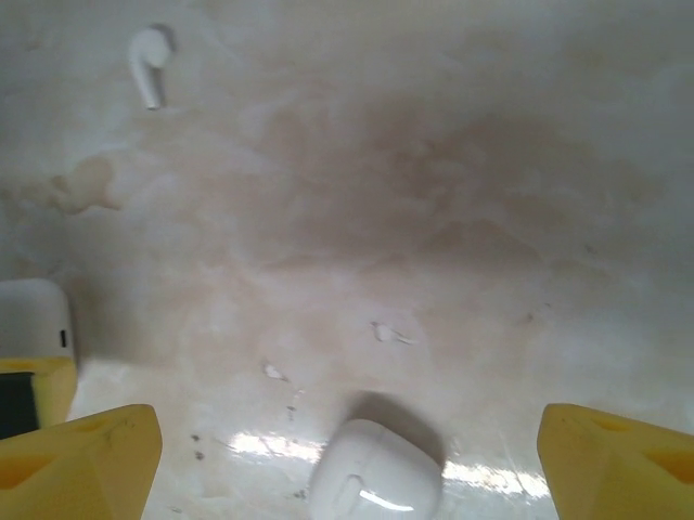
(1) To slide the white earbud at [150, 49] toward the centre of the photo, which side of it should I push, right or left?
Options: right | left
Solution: left
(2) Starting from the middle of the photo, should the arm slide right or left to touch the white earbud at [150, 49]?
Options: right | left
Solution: left
